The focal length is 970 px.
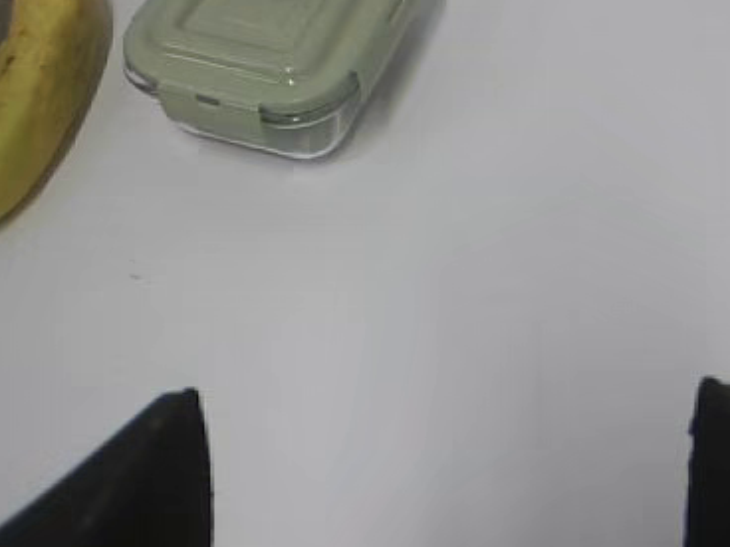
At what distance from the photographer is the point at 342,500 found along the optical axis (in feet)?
1.144

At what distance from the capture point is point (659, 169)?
0.410 m

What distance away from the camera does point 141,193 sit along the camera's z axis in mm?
440

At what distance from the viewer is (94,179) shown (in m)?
0.448

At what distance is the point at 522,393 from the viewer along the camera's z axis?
0.361 m

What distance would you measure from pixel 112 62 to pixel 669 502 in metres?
0.333

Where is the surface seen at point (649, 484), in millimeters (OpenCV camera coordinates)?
(100, 74, 335)

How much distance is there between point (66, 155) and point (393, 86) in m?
0.152

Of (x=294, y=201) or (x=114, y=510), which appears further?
(x=294, y=201)

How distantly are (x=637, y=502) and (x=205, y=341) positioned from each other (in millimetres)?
176

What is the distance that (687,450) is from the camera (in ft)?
1.115

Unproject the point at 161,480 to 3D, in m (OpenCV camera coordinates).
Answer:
(-0.021, 0.021, 0.104)

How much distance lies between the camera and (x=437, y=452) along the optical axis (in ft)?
1.159

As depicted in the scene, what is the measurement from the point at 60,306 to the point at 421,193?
6.11 inches

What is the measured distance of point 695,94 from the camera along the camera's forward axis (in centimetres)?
43.1

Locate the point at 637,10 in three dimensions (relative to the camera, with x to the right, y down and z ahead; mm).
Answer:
(133, -129, 466)

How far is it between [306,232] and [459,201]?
2.62 inches

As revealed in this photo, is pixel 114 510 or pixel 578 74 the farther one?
pixel 578 74

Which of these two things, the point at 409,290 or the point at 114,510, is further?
the point at 409,290

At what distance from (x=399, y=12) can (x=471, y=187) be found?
81mm

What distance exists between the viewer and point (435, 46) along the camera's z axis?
18.45 inches
